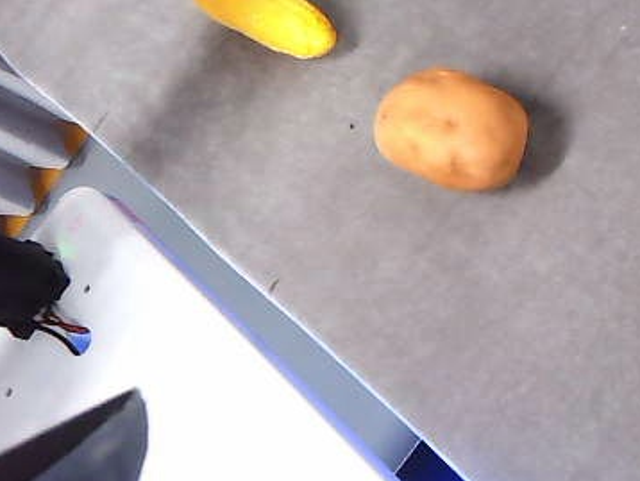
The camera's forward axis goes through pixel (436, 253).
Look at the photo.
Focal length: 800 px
**With axes x right, y up, z backward, give the vector in cm that goes from the camera to the potato.**
(0.9, 6.5, -41.9)

